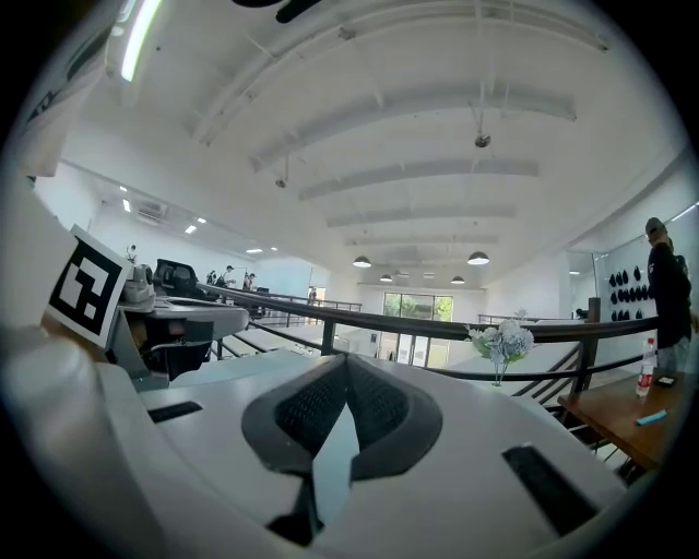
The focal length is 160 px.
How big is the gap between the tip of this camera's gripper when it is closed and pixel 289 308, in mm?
1011

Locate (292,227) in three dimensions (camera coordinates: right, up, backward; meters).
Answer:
(-1.603, 1.316, -4.384)

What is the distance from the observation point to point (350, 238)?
556.2 cm

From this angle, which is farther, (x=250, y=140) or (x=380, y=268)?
(x=380, y=268)

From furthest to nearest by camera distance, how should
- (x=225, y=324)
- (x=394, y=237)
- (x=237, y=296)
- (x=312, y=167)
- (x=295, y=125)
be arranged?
(x=394, y=237)
(x=312, y=167)
(x=295, y=125)
(x=237, y=296)
(x=225, y=324)

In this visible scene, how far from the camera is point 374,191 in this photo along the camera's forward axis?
347.3cm

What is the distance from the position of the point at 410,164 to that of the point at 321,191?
202.6cm

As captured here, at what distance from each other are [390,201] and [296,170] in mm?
2228

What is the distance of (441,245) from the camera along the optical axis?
4728mm

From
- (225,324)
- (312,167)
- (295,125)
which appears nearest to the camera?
(225,324)

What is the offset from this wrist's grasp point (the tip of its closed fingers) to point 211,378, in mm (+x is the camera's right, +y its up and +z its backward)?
(-450, -290, -289)

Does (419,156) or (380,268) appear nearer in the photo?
(419,156)

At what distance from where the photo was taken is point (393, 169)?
2.885m

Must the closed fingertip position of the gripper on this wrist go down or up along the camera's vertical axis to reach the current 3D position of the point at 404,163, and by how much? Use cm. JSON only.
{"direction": "up", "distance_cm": 213.2}

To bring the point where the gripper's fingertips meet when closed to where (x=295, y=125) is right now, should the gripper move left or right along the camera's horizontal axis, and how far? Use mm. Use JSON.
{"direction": "left", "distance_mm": 852}

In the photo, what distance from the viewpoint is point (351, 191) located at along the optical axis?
11.682 feet

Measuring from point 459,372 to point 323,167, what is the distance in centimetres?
365.7

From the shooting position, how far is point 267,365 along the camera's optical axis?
0.611 meters

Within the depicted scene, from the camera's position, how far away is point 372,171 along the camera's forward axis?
3.028 meters

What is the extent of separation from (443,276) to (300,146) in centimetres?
592.9

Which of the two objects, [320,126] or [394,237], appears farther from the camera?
[394,237]

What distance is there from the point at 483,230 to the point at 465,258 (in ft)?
5.036

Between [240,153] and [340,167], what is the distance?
81.35 inches

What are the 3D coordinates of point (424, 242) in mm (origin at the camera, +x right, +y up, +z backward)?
(2280, 969, -4735)

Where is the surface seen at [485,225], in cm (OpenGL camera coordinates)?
(357.6, 129.6, -352.6)

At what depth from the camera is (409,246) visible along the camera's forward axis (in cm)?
514.7

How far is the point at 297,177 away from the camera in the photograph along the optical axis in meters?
3.248
